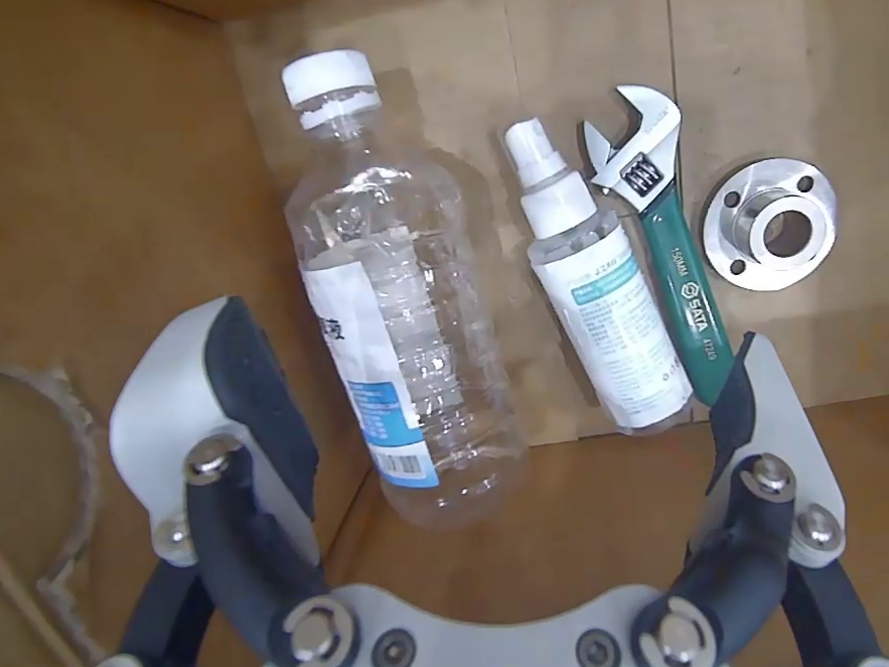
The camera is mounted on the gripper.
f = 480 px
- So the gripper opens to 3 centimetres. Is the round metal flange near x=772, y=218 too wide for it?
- Yes
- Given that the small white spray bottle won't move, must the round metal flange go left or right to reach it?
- Left
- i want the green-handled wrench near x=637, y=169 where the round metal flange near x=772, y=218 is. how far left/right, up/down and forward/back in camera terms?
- 5.1 centimetres to the right / 2.1 centimetres down / 0.9 centimetres back
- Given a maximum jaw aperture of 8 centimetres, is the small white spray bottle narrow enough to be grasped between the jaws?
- Yes
